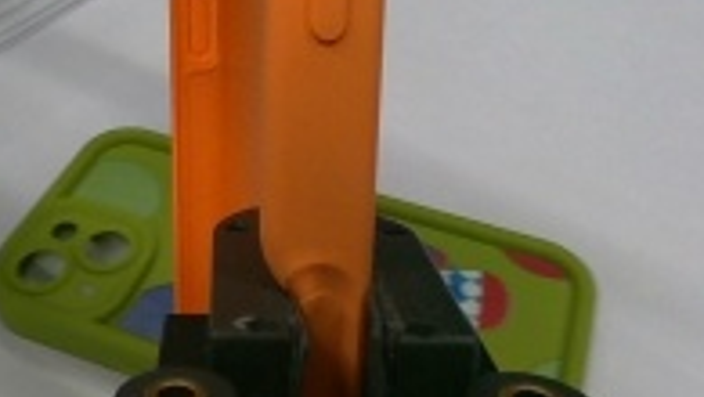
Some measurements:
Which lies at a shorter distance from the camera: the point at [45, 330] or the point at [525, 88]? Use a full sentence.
Between the point at [45, 330] and the point at [525, 88], the one closer to the camera is the point at [45, 330].
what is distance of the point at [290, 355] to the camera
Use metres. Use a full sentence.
The point at [290, 355] appears at a camera distance of 0.072 m.
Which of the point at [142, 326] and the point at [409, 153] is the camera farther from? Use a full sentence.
Of the pair the point at [142, 326] and the point at [409, 153], the one farther out is the point at [409, 153].
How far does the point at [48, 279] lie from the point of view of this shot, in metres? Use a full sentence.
Along the camera's viewing axis, the point at [48, 279] is 0.198 m out.
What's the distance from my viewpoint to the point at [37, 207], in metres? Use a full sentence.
The estimated depth of the point at [37, 207] from the camera is 0.212 m.
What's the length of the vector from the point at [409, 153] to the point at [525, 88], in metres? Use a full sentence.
The point at [409, 153] and the point at [525, 88] are 0.057 m apart.
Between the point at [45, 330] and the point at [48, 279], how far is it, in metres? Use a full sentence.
The real-world distance between the point at [48, 279] and the point at [45, 330] is approximately 0.014 m.
